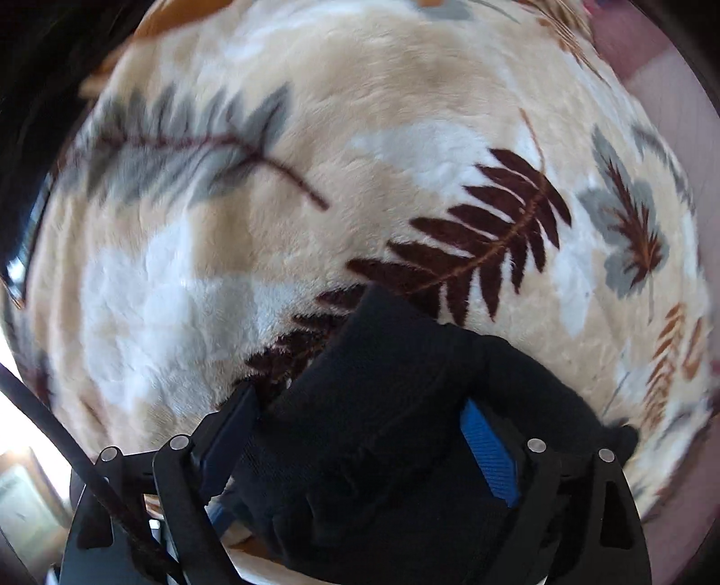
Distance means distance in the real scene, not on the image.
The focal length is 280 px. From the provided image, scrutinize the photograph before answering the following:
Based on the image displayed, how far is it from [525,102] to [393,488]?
0.669ft

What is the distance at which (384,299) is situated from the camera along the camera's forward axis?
0.342 ft

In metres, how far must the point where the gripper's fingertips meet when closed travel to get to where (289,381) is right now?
0.039

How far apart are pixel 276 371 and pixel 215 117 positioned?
10.8 centimetres

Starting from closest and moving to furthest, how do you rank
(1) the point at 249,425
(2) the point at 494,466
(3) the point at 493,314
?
(2) the point at 494,466 < (1) the point at 249,425 < (3) the point at 493,314

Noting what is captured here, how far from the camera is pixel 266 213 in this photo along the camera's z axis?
0.091 meters

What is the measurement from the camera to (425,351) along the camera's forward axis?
0.328 ft

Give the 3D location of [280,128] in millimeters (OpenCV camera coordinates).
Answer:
(-28, -67, 84)

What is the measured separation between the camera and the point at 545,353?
117 millimetres

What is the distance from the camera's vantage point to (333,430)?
9.6 centimetres

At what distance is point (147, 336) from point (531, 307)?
0.172 metres

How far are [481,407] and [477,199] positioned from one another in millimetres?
85

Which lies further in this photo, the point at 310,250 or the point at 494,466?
the point at 310,250

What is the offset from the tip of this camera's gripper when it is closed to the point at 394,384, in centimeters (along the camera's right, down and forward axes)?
(1.3, -0.9, -3.1)

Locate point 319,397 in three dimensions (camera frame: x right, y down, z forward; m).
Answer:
(-0.013, 0.033, 0.098)

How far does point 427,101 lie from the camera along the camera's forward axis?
88 millimetres

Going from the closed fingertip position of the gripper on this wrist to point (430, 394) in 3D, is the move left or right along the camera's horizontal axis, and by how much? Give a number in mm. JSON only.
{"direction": "right", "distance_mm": 27}

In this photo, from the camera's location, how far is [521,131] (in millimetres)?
100

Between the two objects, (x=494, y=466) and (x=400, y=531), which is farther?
(x=400, y=531)

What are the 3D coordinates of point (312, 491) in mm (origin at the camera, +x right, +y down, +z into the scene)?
(-17, 72, 92)

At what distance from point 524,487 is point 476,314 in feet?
0.244

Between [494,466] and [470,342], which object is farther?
[470,342]

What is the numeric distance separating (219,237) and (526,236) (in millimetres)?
131

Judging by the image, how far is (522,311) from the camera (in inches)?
4.45

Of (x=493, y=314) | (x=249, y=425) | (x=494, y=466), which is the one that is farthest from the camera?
(x=493, y=314)

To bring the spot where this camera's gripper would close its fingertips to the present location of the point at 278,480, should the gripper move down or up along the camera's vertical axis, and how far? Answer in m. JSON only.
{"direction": "down", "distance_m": 0.032}

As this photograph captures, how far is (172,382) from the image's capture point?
0.094 m
